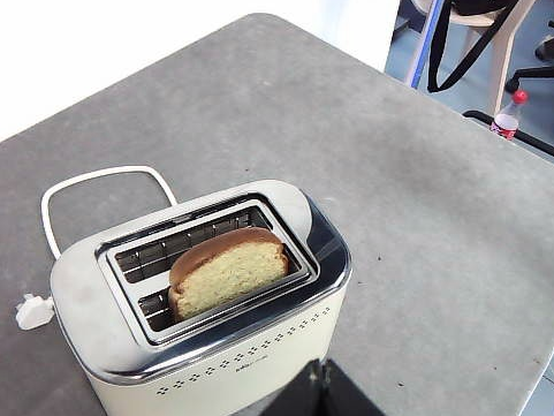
1. A slot cut to match the width of the bread at pixel 241,259 is used for the toaster at pixel 165,377. Is the slot too narrow or too wide for it?
too narrow
2. After applying np.flipud to the image, which would appear lower, the toaster at pixel 165,377 or the brown crust at pixel 211,248?
the brown crust
